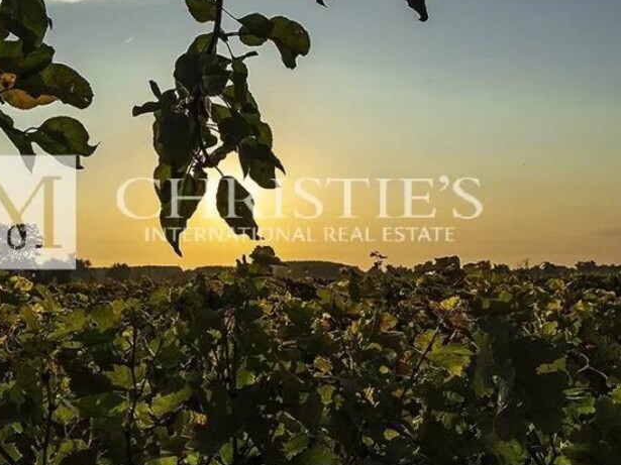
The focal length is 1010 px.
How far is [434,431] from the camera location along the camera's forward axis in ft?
6.22

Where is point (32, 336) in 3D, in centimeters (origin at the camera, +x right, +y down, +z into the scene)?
(-75, 28, 270)

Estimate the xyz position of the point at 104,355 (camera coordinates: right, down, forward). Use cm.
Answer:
(-46, 28, 224)

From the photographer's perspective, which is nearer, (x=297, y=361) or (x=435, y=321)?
(x=297, y=361)

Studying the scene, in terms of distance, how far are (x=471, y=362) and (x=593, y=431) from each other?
0.62m

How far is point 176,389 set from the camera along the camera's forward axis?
217 cm

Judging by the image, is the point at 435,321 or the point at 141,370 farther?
the point at 435,321

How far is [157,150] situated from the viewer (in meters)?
1.73

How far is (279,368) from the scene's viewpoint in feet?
6.79

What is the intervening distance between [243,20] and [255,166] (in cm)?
34

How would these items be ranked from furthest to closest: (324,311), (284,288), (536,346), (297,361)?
(284,288) > (324,311) > (297,361) > (536,346)

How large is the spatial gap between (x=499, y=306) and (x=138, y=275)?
728 inches

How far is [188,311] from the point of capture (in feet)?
7.30

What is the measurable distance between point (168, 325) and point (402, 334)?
0.66 metres

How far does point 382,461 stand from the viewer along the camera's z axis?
190cm

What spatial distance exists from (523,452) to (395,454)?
1.39ft

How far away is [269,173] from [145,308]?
157 cm

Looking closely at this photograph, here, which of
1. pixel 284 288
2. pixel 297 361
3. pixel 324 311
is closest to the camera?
pixel 297 361

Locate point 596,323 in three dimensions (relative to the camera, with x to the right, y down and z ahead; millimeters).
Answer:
(894, 285, 3289)

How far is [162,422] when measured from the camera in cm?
237

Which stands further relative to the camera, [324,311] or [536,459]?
[324,311]

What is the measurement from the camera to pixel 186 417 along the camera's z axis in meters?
2.20

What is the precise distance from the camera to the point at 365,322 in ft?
9.78
